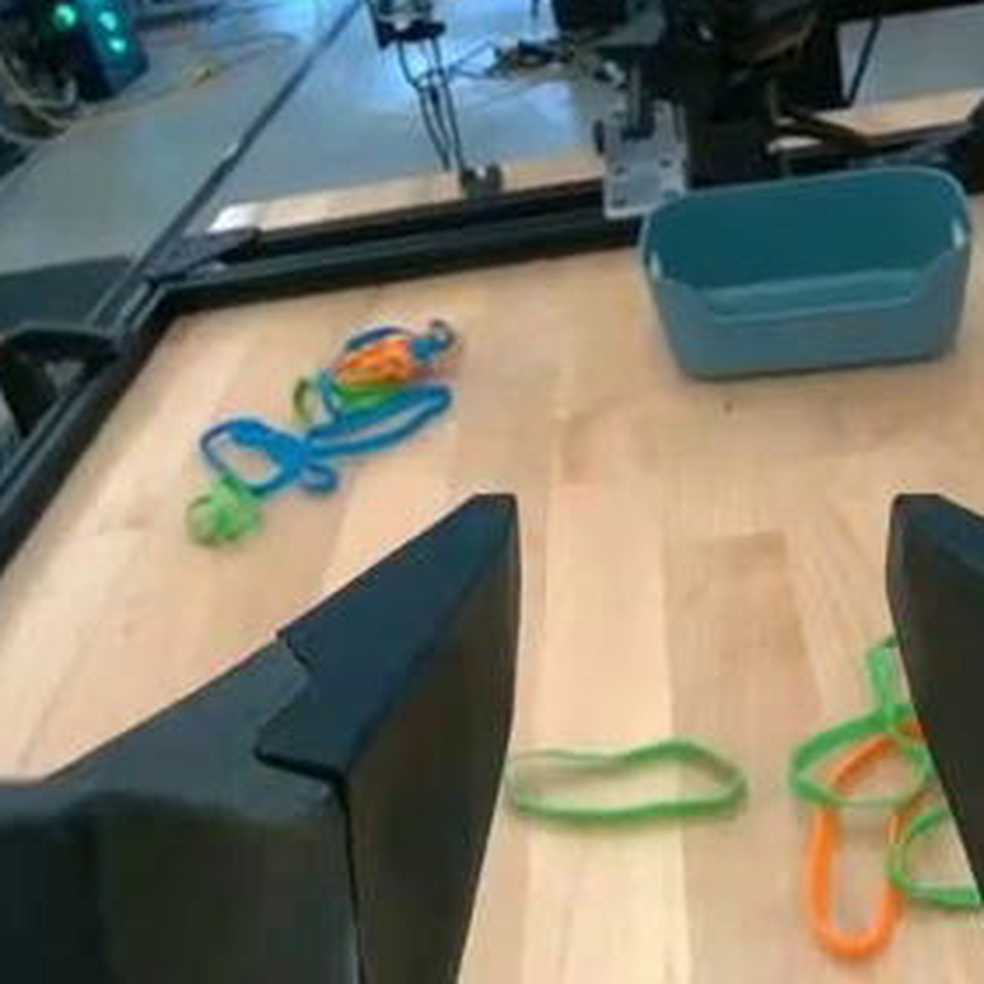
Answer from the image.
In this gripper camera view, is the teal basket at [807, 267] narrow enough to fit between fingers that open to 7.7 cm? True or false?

False

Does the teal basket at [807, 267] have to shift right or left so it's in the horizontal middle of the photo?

Left

